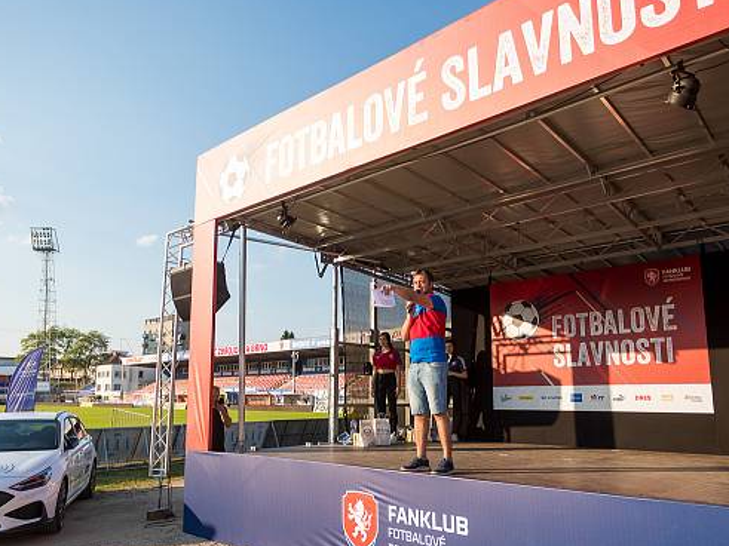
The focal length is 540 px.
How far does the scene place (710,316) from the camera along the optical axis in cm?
748

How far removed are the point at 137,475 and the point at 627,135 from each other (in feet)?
33.7

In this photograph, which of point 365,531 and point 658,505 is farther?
point 365,531

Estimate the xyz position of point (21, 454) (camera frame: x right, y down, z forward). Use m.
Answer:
(-3.86, 2.05, 5.95)

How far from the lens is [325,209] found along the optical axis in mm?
7230

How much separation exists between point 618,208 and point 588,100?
10.6 feet

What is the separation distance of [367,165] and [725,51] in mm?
2810

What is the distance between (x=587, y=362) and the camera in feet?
27.5

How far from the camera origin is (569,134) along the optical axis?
5.43m

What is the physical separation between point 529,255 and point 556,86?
5.85 metres

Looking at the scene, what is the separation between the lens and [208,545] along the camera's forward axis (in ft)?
17.9

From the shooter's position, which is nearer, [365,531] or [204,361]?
[365,531]

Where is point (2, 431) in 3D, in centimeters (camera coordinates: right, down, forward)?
(-442, 194, 647)

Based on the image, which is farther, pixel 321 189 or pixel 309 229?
pixel 309 229

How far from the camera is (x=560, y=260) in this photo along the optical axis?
9.40 metres

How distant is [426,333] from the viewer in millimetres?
4459

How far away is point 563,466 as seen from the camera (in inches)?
200

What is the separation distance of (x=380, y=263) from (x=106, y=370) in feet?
233

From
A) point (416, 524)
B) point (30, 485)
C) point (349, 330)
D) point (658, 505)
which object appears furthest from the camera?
point (349, 330)

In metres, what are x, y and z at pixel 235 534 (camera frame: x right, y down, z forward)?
(-1.33, 2.70, 5.39)

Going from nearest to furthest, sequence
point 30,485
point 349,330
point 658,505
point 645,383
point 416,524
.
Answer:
point 658,505, point 416,524, point 30,485, point 645,383, point 349,330

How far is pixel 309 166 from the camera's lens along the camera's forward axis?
5503 millimetres

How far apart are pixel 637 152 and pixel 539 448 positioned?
162 inches
